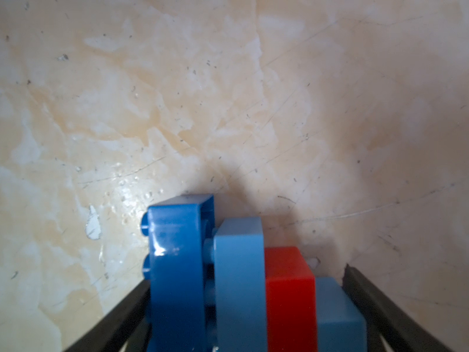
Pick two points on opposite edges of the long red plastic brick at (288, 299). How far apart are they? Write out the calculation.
Physical size ≈ 1.8 cm
Endpoints: (266, 300), (315, 298)
Size in the image = √((315 - 266)² + (300 - 298)²) = 49 px
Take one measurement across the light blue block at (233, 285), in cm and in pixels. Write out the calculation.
Physical size ≈ 1.8 cm
Endpoints: (215, 286), (265, 284)
Size in the image = √((265 - 215)² + (286 - 284)²) = 50 px
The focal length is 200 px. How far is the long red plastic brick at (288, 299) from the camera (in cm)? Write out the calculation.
Depth = focal length × physical size / size in the image = 200 × 1.8 / 49 = 7.3 cm
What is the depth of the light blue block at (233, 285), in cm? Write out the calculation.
Depth = focal length × physical size / size in the image = 200 × 1.8 / 50 = 7.2 cm
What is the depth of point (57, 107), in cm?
10.5
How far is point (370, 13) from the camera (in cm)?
11.0
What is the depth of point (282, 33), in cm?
10.9
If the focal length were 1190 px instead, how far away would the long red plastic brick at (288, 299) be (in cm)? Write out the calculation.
Depth = focal length × physical size / size in the image = 1190 × 1.8 / 49 = 43.7 cm
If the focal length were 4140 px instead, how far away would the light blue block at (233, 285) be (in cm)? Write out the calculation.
Depth = focal length × physical size / size in the image = 4140 × 1.8 / 50 = 149.0 cm
